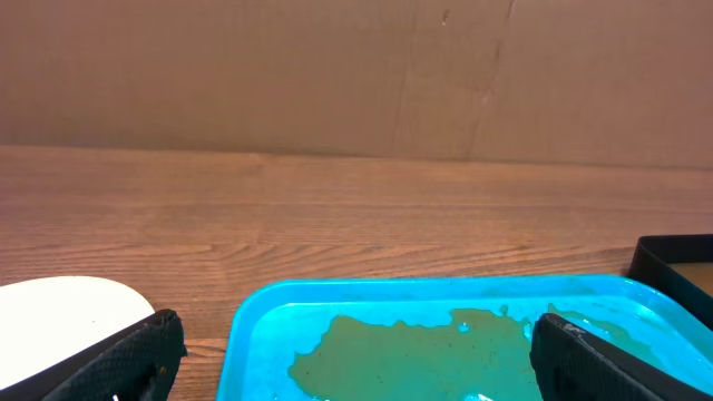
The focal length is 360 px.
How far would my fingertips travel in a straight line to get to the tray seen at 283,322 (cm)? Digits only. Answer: 22.4
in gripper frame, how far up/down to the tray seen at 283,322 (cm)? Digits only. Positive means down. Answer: 15.0
